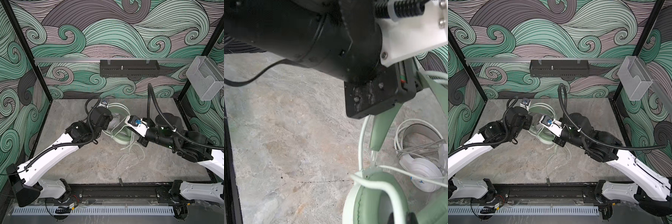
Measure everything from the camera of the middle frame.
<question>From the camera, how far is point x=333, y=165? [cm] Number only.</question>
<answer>50.7</answer>
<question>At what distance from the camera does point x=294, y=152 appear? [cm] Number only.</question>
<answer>52.4</answer>
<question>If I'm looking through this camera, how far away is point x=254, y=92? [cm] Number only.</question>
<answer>61.7</answer>
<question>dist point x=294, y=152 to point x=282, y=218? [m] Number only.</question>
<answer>0.142</answer>
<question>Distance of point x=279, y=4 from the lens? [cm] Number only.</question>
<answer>11.5</answer>
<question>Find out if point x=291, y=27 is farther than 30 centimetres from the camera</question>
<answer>No.</answer>
